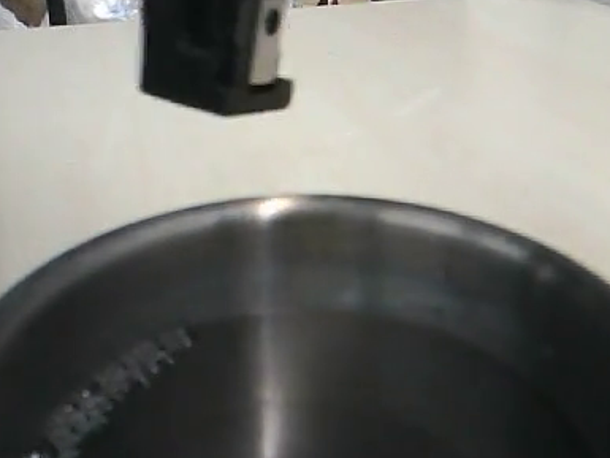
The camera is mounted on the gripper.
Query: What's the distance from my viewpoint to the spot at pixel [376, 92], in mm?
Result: 410 millimeters.
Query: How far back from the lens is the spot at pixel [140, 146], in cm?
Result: Close to 34.2 centimeters.
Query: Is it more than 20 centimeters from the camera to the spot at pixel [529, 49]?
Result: yep
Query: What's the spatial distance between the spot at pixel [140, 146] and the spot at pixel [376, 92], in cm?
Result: Approximately 13.3 centimeters.
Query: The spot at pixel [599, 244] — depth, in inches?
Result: The depth is 10.5 inches.
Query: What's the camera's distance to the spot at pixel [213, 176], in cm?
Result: 31.5 centimeters.
